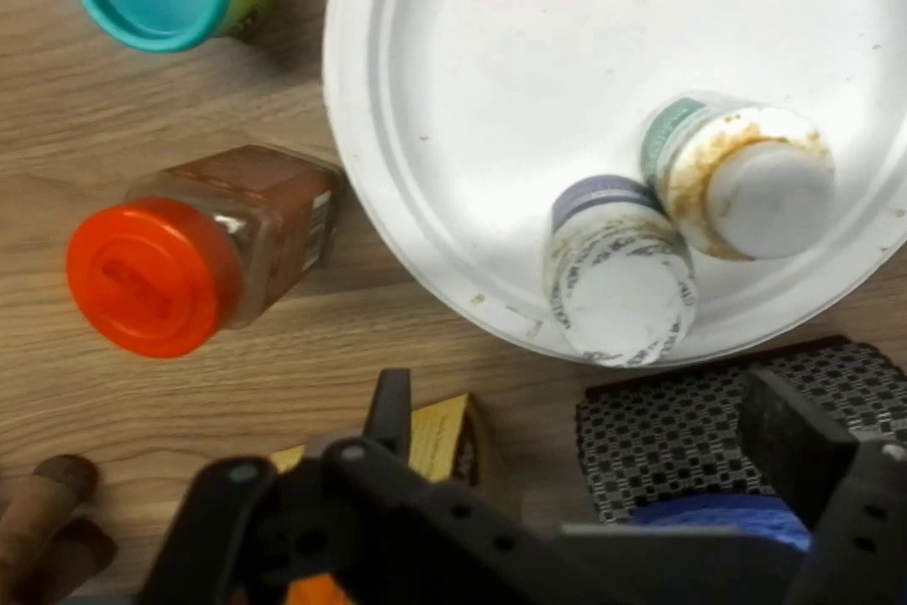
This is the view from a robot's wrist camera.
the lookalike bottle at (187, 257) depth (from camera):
0.16 meters
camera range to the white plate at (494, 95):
0.23 meters
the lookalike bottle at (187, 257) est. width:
0.05 meters
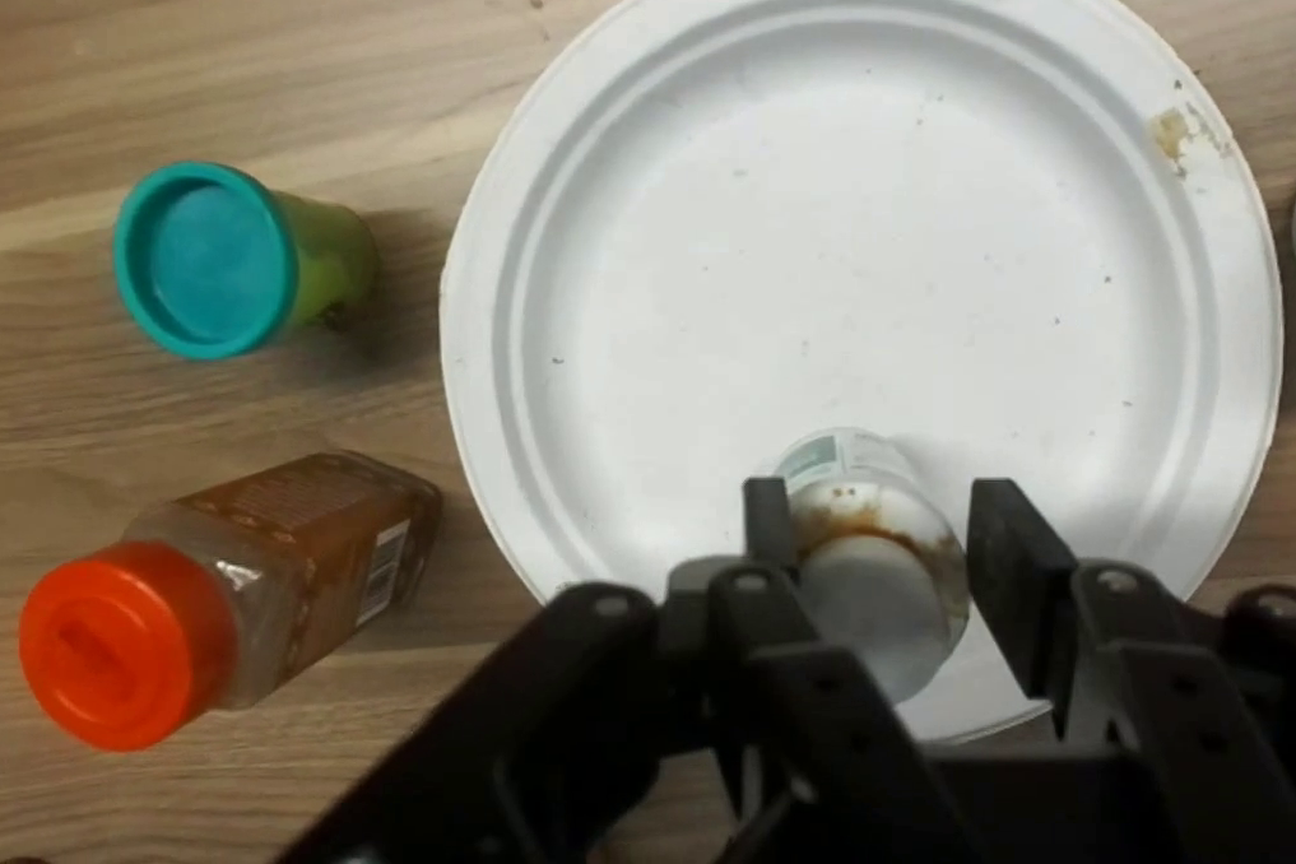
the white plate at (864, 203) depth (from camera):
0.25 meters
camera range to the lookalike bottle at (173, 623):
0.20 meters
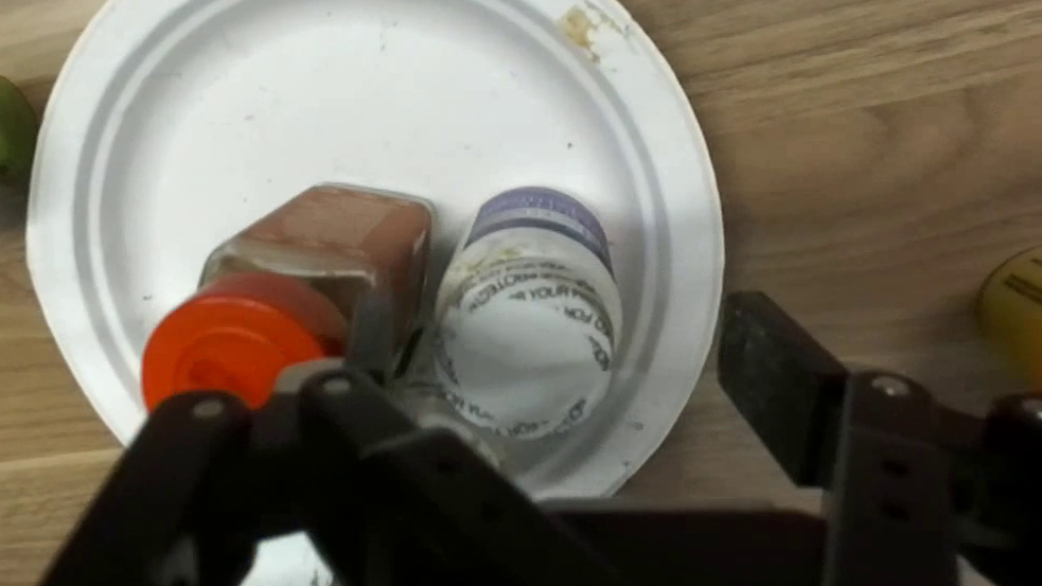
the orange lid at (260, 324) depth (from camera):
0.15 meters
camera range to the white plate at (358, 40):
0.24 meters
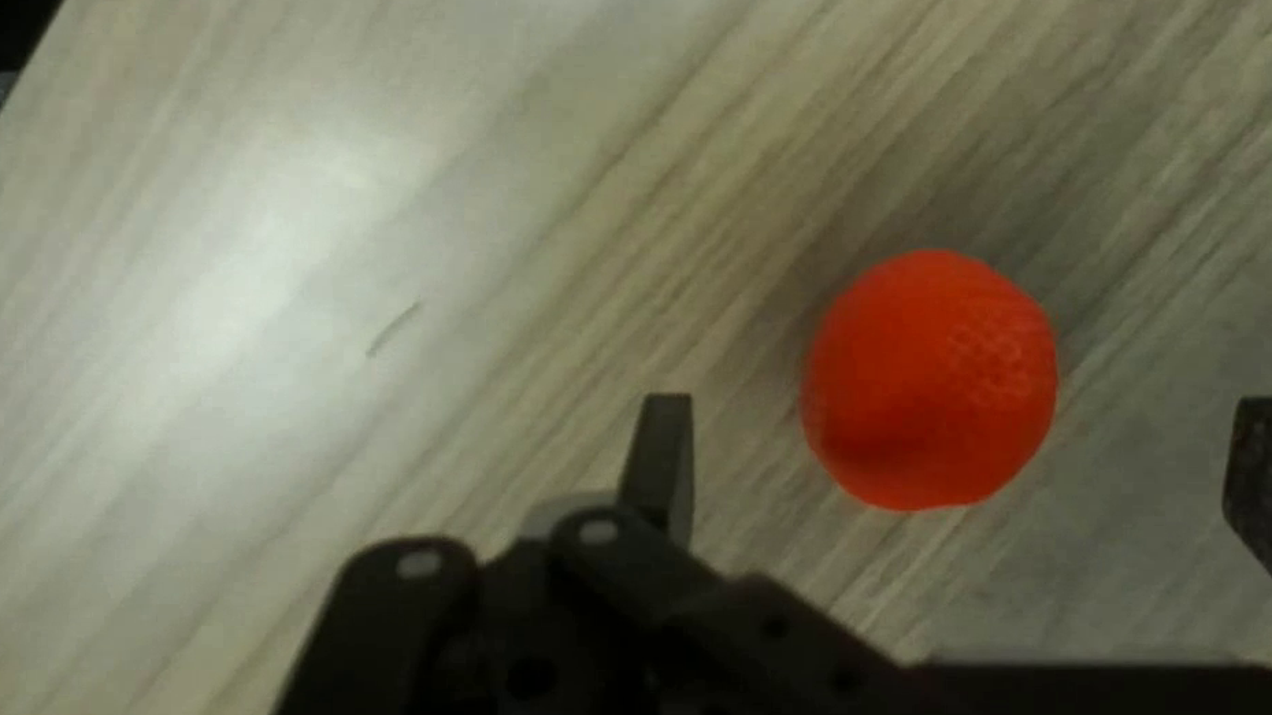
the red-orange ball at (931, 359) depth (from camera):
0.16 meters
